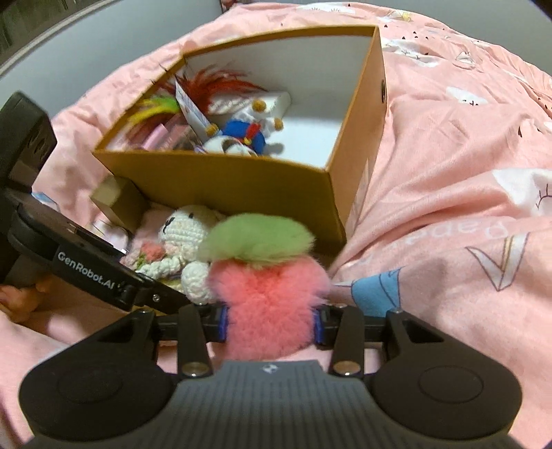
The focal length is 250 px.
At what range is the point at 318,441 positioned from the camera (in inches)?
1.31

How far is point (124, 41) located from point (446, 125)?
5.832ft

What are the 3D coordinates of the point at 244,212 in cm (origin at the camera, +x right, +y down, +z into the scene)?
(-2.2, -1.6, 21.1)

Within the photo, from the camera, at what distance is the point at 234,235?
0.12m

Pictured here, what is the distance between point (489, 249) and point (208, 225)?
0.20 meters

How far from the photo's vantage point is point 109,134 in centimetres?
27.0

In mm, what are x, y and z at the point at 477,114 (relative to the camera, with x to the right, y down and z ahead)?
(259, -147, 221)

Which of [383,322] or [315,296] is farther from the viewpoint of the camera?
[315,296]

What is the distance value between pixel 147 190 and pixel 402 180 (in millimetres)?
273

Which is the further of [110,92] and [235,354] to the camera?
[110,92]

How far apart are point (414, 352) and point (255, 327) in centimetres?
6.2

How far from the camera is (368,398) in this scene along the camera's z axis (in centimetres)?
4.2

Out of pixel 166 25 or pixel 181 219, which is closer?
pixel 181 219

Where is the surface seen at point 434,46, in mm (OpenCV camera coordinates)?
(428, -487, 442)

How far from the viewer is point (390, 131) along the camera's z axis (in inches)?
10.66

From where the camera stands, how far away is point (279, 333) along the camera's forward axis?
0.323 feet

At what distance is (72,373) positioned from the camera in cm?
4.1

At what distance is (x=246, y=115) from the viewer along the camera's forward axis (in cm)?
26.9

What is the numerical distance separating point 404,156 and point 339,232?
125mm

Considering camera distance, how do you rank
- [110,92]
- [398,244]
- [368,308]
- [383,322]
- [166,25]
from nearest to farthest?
[383,322] → [368,308] → [398,244] → [110,92] → [166,25]

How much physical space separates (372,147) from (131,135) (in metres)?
0.27

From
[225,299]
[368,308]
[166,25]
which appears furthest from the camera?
[166,25]

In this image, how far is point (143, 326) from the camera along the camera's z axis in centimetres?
7.3
